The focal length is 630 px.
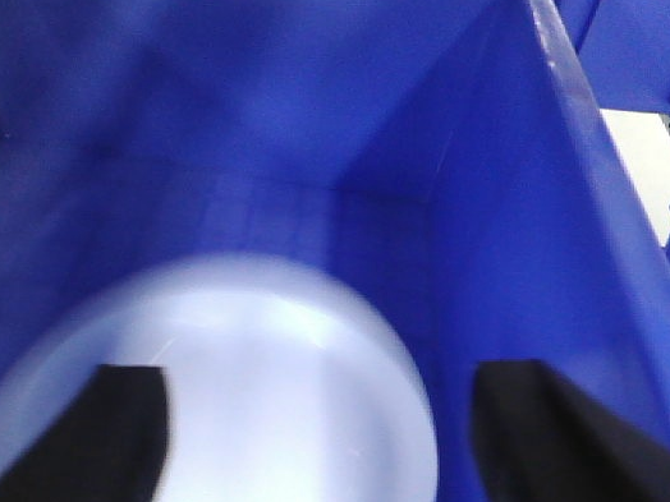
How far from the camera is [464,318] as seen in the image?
0.33 m

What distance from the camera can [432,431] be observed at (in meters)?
0.31

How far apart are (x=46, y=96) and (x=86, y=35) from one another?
5.6 centimetres

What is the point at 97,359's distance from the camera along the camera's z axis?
1.029 ft

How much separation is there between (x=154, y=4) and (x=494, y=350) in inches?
10.72

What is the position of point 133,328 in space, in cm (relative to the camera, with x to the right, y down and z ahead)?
(-10.4, 4.0, 32.6)

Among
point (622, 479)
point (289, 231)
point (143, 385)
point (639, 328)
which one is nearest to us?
point (622, 479)

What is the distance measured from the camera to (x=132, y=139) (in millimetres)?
433

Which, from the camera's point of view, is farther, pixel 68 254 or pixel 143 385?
pixel 68 254

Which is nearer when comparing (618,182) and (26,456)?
(26,456)

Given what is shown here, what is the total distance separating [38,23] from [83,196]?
0.370ft

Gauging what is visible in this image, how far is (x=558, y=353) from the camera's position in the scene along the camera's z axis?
23.9 centimetres

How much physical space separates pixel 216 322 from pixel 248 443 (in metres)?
0.07

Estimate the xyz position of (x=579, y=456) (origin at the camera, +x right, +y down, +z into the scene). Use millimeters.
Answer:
(32, 27, 86)

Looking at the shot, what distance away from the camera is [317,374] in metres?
0.34

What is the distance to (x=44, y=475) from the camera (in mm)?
80

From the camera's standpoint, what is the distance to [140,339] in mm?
325
